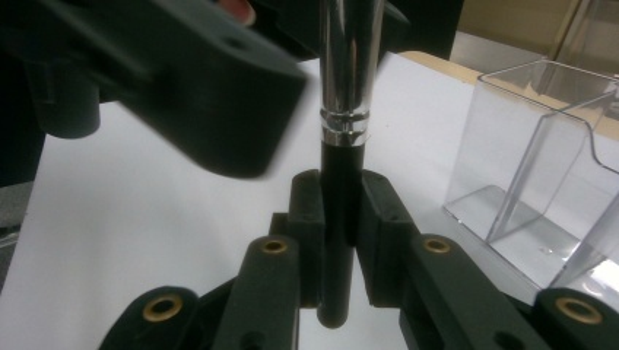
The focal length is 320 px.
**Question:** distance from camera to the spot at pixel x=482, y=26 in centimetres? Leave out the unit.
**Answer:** 160.7

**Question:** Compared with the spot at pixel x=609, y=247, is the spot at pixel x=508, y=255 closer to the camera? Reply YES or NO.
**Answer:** NO

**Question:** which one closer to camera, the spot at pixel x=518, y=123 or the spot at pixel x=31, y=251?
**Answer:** spot at pixel x=518, y=123

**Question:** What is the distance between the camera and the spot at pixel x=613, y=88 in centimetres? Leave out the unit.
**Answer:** 17.2

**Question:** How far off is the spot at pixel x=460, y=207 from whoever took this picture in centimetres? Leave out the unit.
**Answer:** 22.3

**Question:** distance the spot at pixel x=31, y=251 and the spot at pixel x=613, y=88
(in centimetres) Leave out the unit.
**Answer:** 38.3

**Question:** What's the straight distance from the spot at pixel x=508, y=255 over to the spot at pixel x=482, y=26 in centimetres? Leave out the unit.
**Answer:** 179.4

